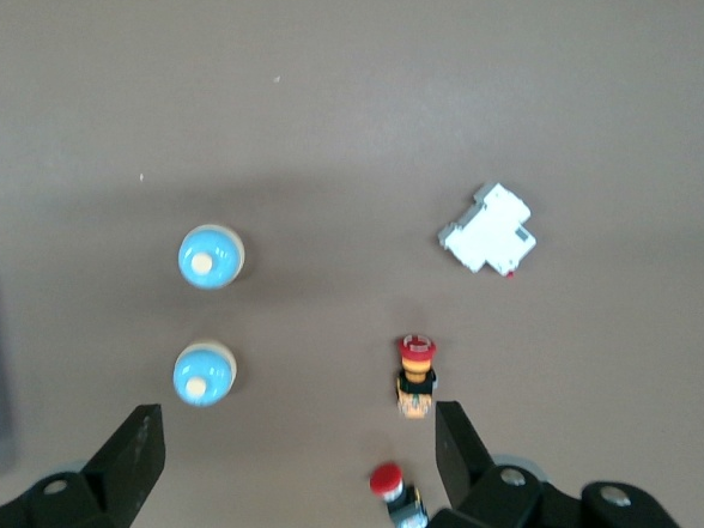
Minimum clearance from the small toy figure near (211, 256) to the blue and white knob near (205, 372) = 0.071 metres
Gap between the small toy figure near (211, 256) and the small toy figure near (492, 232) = 0.188 metres
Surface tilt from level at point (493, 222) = 1 deg
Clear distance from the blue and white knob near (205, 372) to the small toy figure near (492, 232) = 0.240 metres
